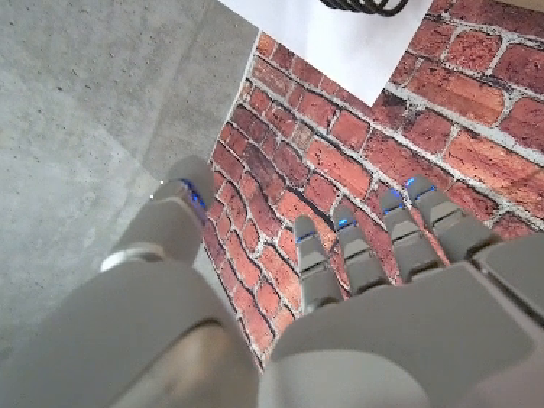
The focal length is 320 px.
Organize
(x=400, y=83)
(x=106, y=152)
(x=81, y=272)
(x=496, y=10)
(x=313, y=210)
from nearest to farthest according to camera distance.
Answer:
(x=496, y=10)
(x=400, y=83)
(x=313, y=210)
(x=106, y=152)
(x=81, y=272)

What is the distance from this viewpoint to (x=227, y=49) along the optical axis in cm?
97.3

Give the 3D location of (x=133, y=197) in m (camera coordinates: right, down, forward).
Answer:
(-0.412, -0.017, 1.103)

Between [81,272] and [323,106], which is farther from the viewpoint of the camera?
[81,272]

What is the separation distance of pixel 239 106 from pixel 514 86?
775mm

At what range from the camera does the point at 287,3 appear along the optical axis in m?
0.230

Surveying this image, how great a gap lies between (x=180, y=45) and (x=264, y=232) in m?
0.509

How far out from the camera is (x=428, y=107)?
0.524 meters

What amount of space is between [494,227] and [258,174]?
0.600 m

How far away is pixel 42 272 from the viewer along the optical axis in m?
1.100

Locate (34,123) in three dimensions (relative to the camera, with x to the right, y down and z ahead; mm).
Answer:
(-545, -173, 888)

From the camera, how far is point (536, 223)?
37.1 cm

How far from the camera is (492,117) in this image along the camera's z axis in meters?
0.439

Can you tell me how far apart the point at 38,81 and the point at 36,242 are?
420 millimetres

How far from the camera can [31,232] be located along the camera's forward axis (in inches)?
40.14

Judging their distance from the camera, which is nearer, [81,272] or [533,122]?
[533,122]

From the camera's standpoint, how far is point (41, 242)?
3.436ft

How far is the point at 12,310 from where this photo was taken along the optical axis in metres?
1.124

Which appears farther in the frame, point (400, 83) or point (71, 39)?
point (71, 39)

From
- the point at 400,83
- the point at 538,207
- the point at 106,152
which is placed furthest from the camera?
the point at 106,152

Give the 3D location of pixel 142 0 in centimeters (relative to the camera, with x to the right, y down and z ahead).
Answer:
(-29.3, -44.1, 84.4)

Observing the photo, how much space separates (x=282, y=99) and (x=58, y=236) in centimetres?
74.0

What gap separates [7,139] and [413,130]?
35.87 inches
